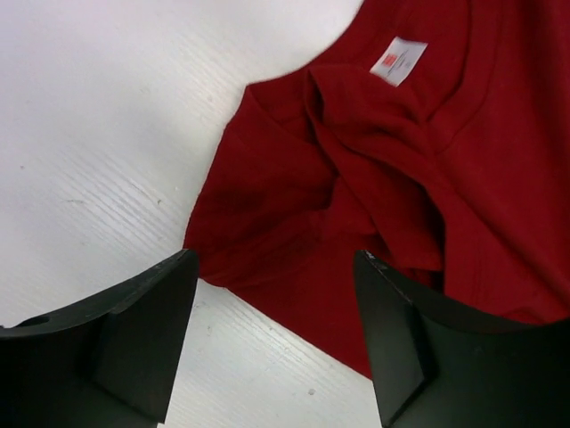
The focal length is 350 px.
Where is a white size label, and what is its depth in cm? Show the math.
Pixel: (396, 62)
Edges: (384, 79), (410, 41)
Size in the image = sqrt((410 - 384)^2 + (79 - 41)^2) = 46 px
Actual size: about 2.6 cm
Depth = focal length * actual size / size in the image = 350 * 2.6 / 46 = 19.8 cm
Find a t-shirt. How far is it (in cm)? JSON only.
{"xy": [436, 171], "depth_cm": 19.1}
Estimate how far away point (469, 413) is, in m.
0.061
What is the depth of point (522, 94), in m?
0.205
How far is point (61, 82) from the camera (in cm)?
18.0
